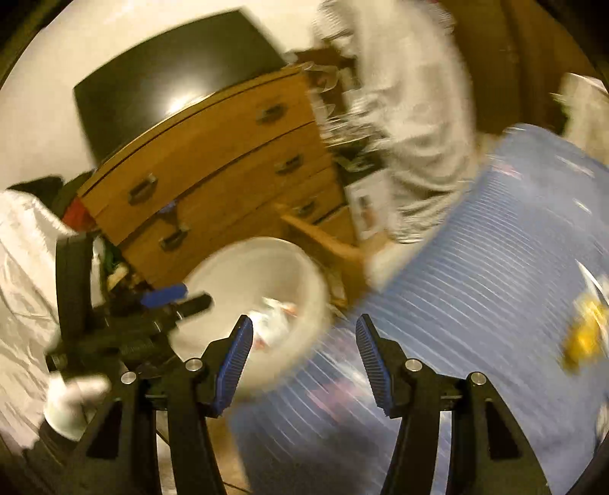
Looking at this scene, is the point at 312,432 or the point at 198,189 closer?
the point at 312,432

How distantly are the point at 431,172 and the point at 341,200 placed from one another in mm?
520

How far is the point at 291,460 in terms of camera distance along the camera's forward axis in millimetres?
174

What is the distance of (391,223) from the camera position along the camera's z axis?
3.417 ft

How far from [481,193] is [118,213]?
0.870 m

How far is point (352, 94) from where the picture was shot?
38.13 inches

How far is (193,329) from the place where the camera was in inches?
14.43

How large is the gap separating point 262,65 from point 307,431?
1.088 meters

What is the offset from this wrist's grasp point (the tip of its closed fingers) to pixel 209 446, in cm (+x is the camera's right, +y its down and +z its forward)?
(-2.7, 1.4, -8.4)

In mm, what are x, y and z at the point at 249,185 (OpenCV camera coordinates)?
(-170, -236, 685)

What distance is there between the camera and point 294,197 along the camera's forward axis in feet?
2.608

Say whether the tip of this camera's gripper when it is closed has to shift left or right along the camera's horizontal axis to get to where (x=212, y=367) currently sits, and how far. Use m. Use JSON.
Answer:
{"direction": "left", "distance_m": 0.036}

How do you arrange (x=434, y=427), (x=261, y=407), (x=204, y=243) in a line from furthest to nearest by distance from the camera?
(x=204, y=243) → (x=261, y=407) → (x=434, y=427)

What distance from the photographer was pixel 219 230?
69.7 cm

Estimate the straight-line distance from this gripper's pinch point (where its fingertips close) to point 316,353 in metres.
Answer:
0.147

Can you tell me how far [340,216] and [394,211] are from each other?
0.301m

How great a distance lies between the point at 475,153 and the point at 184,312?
6.142 feet

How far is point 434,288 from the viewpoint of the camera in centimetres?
27.2

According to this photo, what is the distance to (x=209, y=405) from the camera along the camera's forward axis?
60 millimetres

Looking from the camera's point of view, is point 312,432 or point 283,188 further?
point 283,188

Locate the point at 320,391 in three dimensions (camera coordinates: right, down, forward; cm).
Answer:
(1.7, 13.7, 22.2)

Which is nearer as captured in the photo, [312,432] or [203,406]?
[203,406]

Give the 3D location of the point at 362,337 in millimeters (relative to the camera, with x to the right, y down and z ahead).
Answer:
(28, 36, 106)

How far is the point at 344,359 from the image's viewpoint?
24.2 centimetres

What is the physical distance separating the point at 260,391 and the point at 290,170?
26.25 inches

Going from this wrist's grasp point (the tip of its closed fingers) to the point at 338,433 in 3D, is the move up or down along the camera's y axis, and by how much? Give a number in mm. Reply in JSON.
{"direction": "down", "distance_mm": 131}

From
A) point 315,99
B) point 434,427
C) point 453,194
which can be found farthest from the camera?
point 453,194
